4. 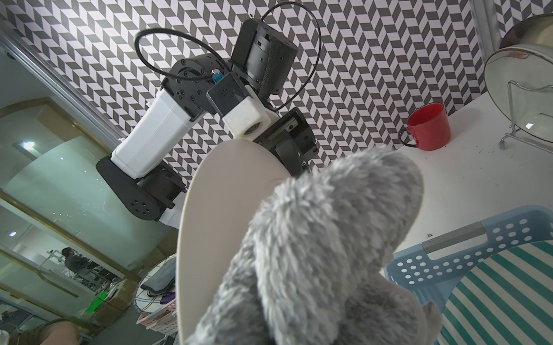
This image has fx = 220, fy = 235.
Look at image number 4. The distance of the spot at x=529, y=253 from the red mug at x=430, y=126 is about 0.326 meters.
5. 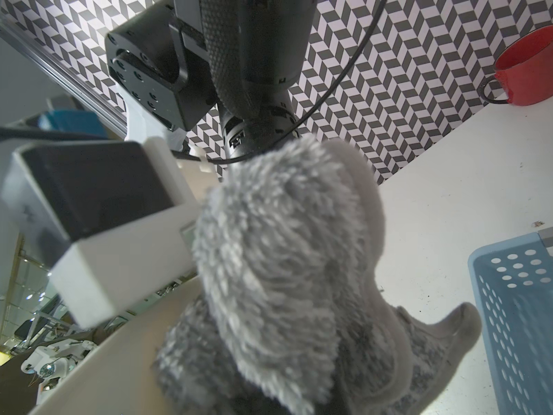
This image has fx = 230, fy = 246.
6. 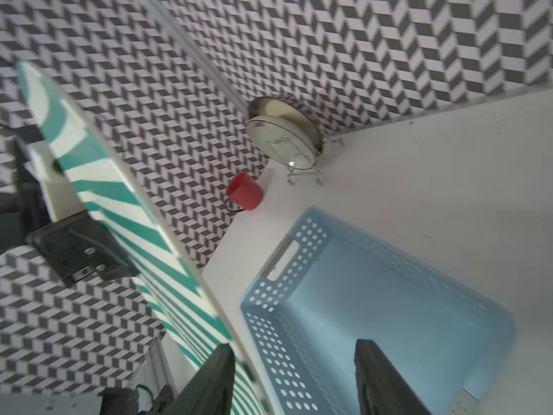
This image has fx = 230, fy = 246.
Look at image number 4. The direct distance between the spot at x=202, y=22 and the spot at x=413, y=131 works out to 0.608 meters.
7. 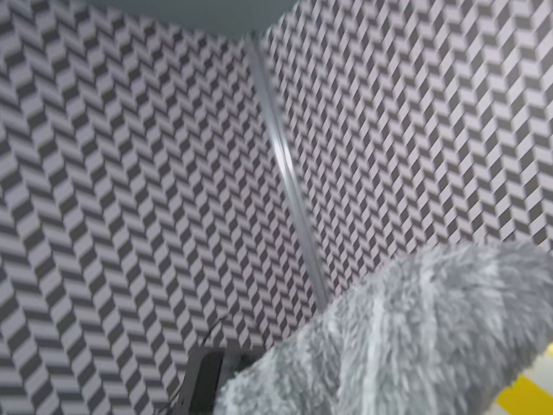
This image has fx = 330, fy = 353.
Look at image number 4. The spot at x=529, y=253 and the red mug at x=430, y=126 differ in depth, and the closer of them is the spot at x=529, y=253.
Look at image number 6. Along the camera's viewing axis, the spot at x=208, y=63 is 0.691 meters out.
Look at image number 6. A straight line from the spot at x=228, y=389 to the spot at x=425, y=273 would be 0.248 meters long.
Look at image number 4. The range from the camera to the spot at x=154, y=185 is 0.396 meters.
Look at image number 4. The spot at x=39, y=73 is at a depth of 0.676 meters.
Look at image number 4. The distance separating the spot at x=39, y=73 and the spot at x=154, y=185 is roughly 0.622 meters.
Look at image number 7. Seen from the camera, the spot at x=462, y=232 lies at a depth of 0.527 meters.
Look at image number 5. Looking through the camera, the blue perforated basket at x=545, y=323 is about 0.233 meters away.
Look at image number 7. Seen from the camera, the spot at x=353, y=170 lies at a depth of 0.685 meters.
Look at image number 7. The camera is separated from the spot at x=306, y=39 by 0.721 meters.
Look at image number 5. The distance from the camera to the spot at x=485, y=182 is 0.388 meters.
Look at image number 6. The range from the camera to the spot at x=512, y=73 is 0.348 meters.
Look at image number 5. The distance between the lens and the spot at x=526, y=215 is 0.313 meters.
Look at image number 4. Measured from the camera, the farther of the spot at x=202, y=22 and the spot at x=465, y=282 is the spot at x=202, y=22.
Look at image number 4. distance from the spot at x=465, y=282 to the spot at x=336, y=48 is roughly 0.564 meters
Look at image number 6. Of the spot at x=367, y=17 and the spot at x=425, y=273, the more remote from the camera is the spot at x=367, y=17.
